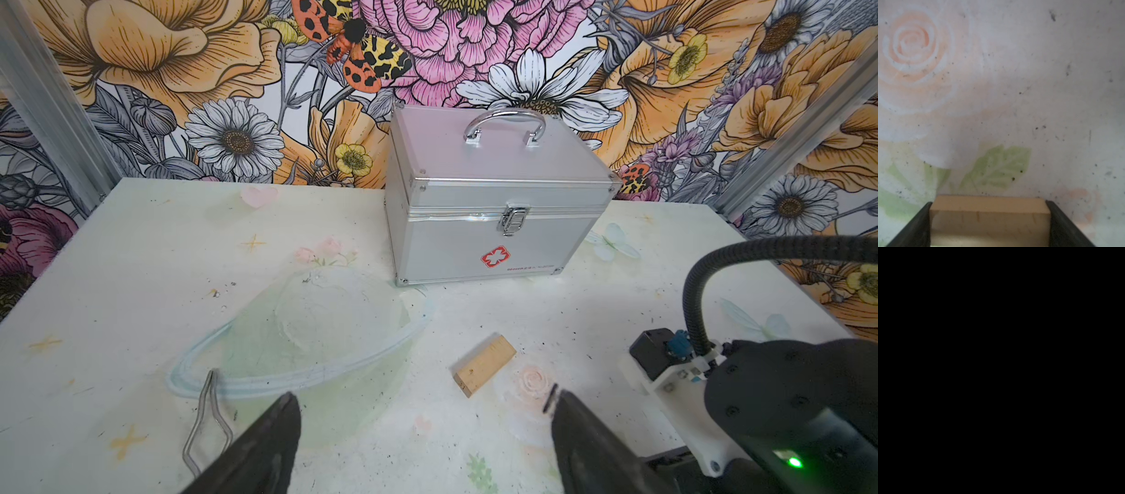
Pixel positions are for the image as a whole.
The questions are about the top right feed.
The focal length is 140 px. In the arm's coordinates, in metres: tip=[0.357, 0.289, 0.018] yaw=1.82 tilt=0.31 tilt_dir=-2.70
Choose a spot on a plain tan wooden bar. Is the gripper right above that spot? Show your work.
Plain tan wooden bar: pixel (988, 215)
Where the gripper would land: (988, 210)
Gap right in the picture ≈ 0.000 m
Gap up in the picture ≈ 0.005 m (measured parallel to the ground, though from here the point appears below the landing spot)
Picture right, in the arm's axes = (cos(yaw), sin(yaw)) = (cos(1.82), sin(1.82)) = (-0.247, 0.969)
Picture up, in the arm's axes = (-sin(yaw), cos(yaw)) = (-0.969, -0.247)
Move = gap right · picture right + gap up · picture up = 0.000 · (-0.247, 0.969) + 0.005 · (-0.969, -0.247) = (-0.005, -0.001) m
Target = tip + move = (0.357, 0.289) + (-0.005, -0.001) = (0.352, 0.288) m
Distance to move = √((-0.005)² + (-0.001)²) = 0.005 m
Lined up (within 0.02 m)? 0.005 < 0.02, so yes
